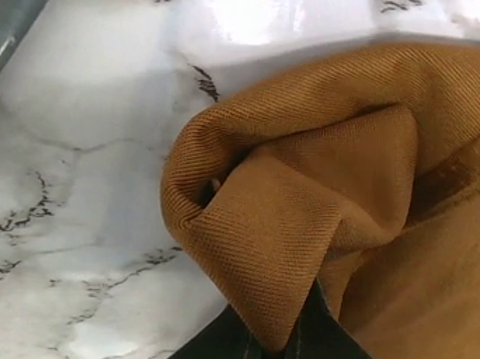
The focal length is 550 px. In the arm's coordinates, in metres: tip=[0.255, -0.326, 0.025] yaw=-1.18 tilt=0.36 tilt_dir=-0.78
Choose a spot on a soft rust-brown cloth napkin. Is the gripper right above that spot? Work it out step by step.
Soft rust-brown cloth napkin: pixel (437, 181)
Where the gripper would land: (274, 259)
Error right in the picture ≈ 0.044 m
Error up in the picture ≈ 0.023 m
Picture right, in the arm's axes = (cos(yaw), sin(yaw)) = (cos(-1.18), sin(-1.18)) = (0.381, -0.925)
Picture up, in the arm's axes = (-sin(yaw), cos(yaw)) = (0.925, 0.381)
Move = error right × picture right + error up × picture up = 0.044 × (0.381, -0.925) + 0.023 × (0.925, 0.381) = (0.038, -0.032) m
Goal = tip + move = (0.255, -0.326) + (0.038, -0.032) = (0.293, -0.358) m
Distance to move = √(0.038² + (-0.032)²) = 0.050 m
Lined up (within 0.02 m)? 0.050 ≥ 0.02, so no
